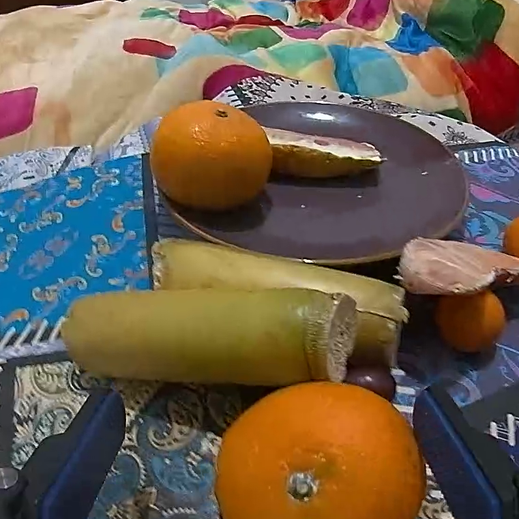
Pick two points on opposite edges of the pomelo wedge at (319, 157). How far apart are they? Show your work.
Actual span: about 2.7 cm
Endpoints: (317, 178), (323, 136)
Apparent span = sqrt((323 - 317)^2 + (178 - 136)^2) = 42 px
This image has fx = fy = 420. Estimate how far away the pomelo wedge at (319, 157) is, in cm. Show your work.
Depth = focal length * actual span / apparent span = 420 * 2.7 / 42 = 27.0 cm
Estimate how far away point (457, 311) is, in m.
0.169
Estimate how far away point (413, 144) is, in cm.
28.4
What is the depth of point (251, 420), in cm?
11.6
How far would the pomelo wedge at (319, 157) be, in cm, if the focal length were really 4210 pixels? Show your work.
Depth = focal length * actual span / apparent span = 4210 * 2.7 / 42 = 270.6 cm
